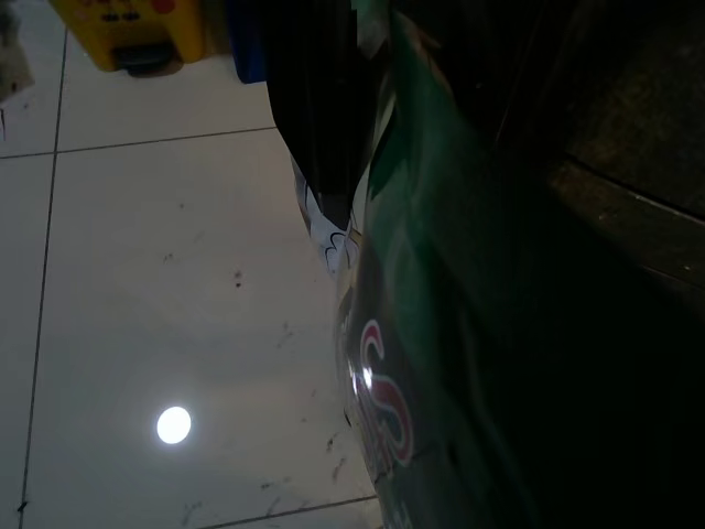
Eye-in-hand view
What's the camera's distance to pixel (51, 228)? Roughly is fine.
55 centimetres.
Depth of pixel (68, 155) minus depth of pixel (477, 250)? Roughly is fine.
51 centimetres.
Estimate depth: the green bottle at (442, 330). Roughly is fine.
7 centimetres.
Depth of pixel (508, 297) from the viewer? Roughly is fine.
6 centimetres.
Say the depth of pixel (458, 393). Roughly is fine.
7 centimetres.
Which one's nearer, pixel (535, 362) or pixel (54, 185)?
Pixel (535, 362).
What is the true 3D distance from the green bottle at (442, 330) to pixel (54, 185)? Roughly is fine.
65 centimetres.
